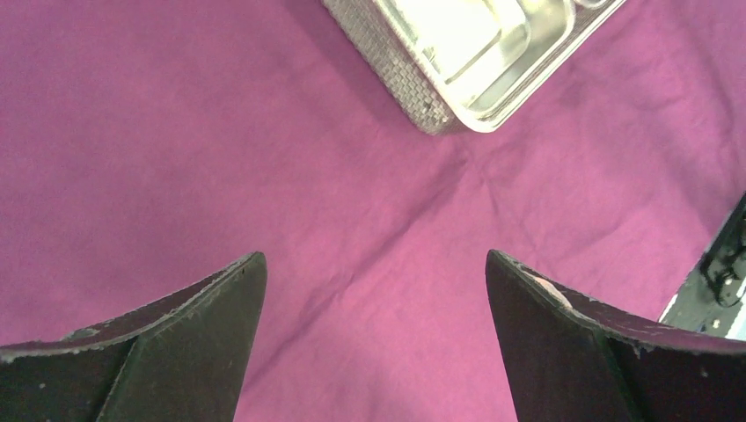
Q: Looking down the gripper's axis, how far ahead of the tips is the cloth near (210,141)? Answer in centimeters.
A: Around 12.2 cm to go.
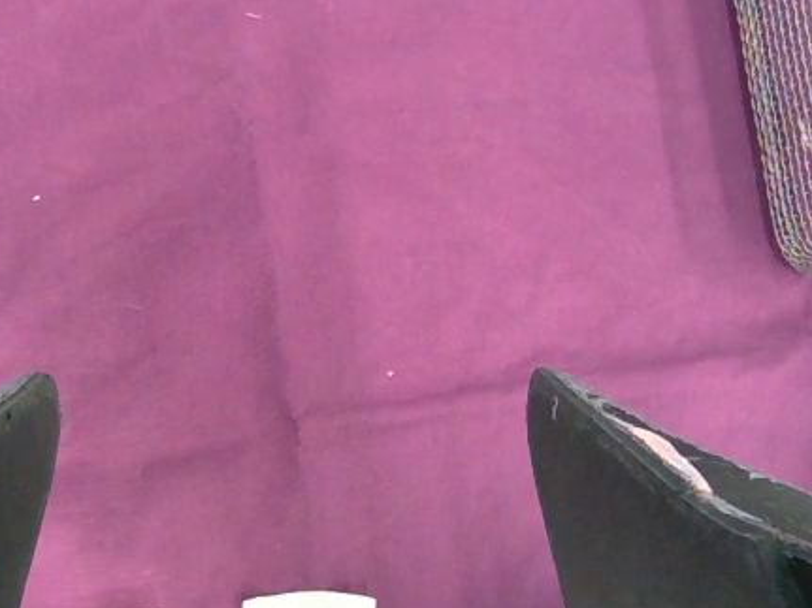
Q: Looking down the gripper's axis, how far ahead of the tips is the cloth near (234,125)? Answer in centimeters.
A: Around 21.7 cm to go.
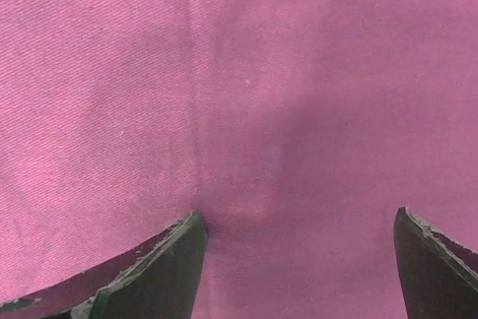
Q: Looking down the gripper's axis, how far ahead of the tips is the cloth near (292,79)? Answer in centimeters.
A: Around 3.1 cm to go.
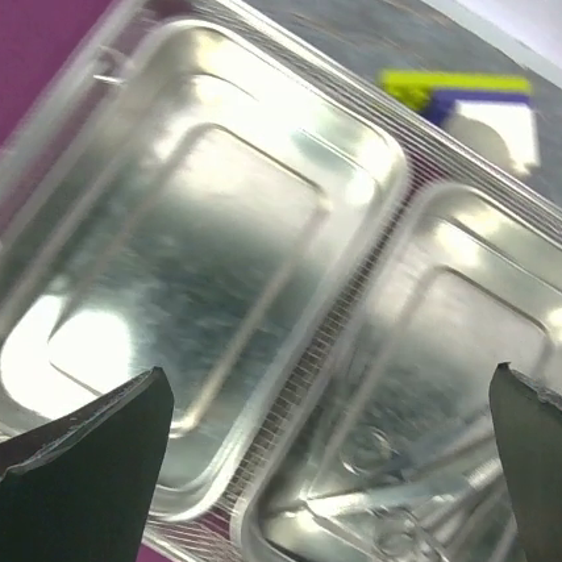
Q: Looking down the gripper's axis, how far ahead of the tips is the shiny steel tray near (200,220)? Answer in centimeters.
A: Around 17.6 cm to go.
